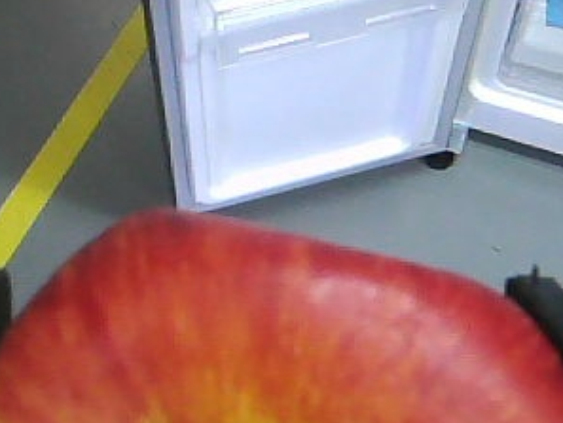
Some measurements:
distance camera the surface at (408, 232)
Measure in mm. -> 1304 mm
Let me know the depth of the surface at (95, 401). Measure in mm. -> 88 mm
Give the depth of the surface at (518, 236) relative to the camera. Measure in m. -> 1.301 m
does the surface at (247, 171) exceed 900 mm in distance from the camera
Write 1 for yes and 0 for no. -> 1
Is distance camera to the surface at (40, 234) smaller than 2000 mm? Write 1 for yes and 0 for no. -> 1
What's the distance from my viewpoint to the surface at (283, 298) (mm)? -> 92 mm
